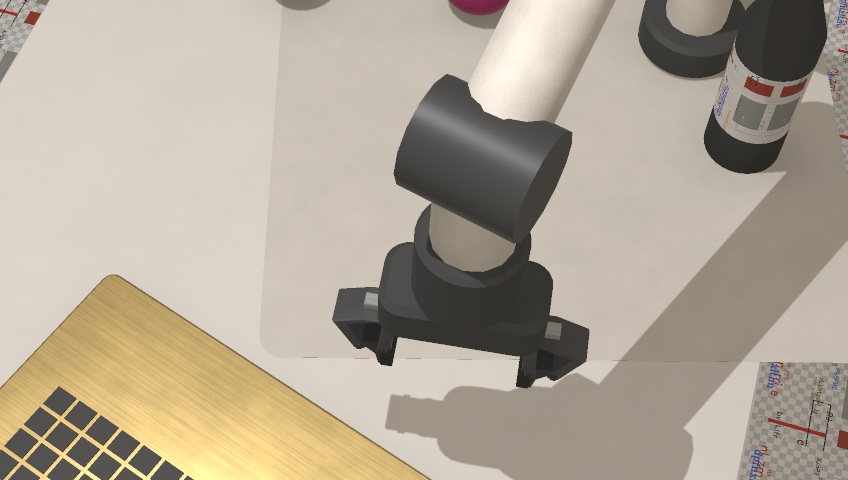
Point column 261, row 296 is how far from the camera?
Answer:
39.7 inches
Report the depth value at point column 42, row 346.
Answer:
38.2 inches
How far is point column 745, row 353 from where the picture was taken?
Answer:
39.1 inches
